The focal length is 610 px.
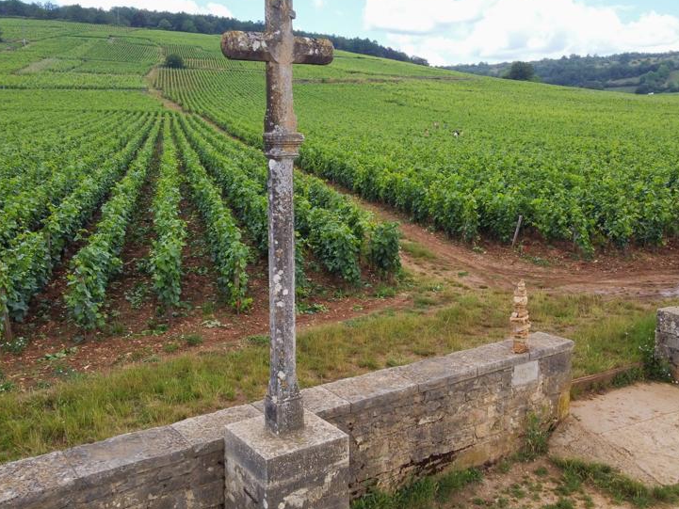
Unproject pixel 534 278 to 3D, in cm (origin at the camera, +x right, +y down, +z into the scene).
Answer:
(465, 58, 1452)

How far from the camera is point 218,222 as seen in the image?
13.8 meters

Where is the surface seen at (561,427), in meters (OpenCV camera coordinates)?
(2.66, 2.07, 7.35)

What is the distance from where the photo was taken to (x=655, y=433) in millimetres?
7217

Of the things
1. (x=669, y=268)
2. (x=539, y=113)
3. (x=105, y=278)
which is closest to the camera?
(x=105, y=278)

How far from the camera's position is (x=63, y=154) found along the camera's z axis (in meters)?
25.9

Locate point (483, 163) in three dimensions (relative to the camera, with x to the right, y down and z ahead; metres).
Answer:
(5.94, -3.78, 24.93)

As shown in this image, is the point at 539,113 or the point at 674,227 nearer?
the point at 674,227

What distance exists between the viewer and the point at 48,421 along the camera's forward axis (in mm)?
6734

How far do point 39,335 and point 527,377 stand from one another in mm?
7916

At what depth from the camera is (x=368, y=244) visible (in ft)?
45.5

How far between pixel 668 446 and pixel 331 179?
22612 mm

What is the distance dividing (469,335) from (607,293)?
15.8 feet

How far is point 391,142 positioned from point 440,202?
1626cm

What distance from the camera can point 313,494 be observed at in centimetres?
477

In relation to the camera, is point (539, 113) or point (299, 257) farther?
point (539, 113)

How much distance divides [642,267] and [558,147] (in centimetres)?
1915

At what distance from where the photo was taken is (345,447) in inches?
193

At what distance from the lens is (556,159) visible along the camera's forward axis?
88.7 feet

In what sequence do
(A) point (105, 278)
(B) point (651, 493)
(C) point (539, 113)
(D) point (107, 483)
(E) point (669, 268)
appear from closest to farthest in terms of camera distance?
(D) point (107, 483)
(B) point (651, 493)
(A) point (105, 278)
(E) point (669, 268)
(C) point (539, 113)

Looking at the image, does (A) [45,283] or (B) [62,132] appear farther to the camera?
(B) [62,132]

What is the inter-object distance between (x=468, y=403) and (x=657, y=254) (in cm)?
1271

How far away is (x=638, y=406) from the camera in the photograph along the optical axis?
7.88 metres
